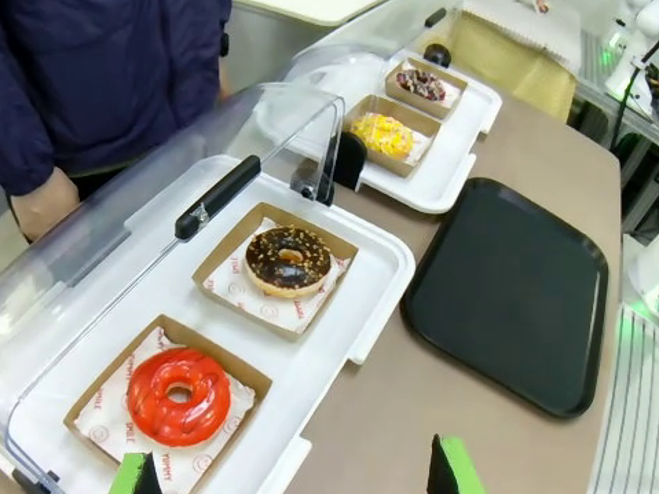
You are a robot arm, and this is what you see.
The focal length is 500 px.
I need the width of the donut at pixel (175, 423).
[A] 164 mm
[B] 91 mm
-> B
